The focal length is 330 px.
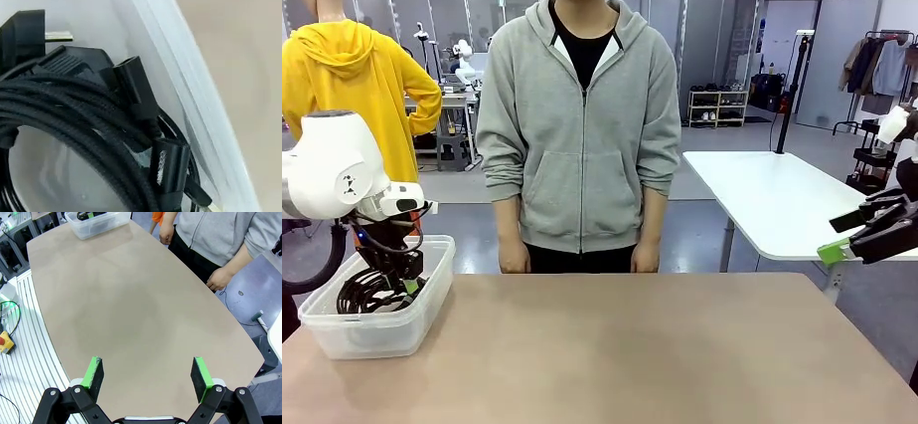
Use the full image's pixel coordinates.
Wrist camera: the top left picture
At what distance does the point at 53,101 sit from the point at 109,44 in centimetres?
9.8

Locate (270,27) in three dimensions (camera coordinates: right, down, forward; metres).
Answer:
(0.099, -0.063, 0.238)

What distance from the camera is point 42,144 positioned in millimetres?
246

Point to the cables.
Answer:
(45, 165)

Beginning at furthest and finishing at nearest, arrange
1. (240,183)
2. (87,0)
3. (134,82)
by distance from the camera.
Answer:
(87,0)
(134,82)
(240,183)

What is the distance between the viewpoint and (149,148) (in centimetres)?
16.2

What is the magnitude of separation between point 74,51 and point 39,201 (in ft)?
0.455

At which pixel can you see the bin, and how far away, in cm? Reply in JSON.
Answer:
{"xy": [171, 48], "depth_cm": 13.4}

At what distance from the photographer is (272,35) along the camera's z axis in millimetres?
238

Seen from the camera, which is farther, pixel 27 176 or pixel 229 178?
pixel 27 176

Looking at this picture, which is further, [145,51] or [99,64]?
[145,51]

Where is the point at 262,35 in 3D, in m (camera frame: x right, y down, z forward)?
(0.092, -0.056, 0.239)

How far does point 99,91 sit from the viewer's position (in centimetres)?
16.6

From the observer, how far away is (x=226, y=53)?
241 mm

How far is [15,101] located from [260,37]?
182mm

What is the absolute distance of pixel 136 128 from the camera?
162 mm

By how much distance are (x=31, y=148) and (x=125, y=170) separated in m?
0.133

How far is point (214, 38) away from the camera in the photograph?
241mm

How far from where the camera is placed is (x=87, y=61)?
17.5 centimetres
